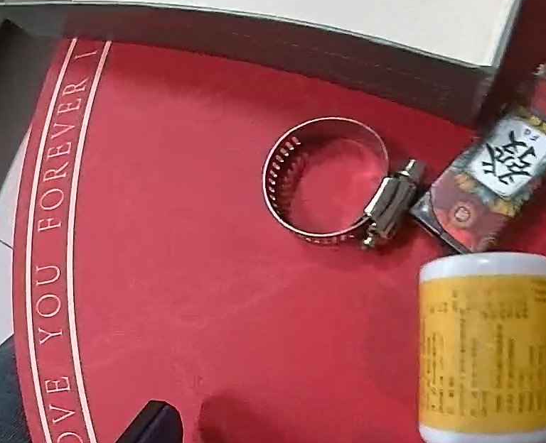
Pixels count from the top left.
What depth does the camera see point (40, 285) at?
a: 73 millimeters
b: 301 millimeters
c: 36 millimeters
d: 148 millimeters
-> d: 148 millimeters
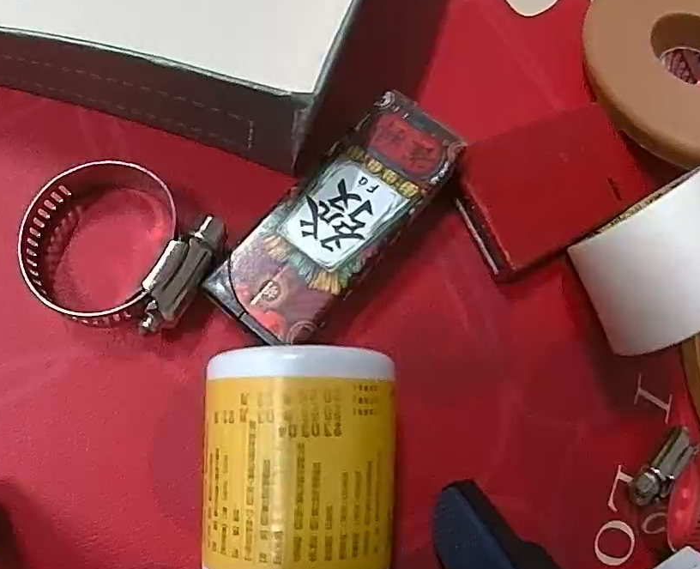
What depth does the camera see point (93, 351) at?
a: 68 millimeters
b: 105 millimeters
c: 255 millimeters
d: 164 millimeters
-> b: 105 millimeters
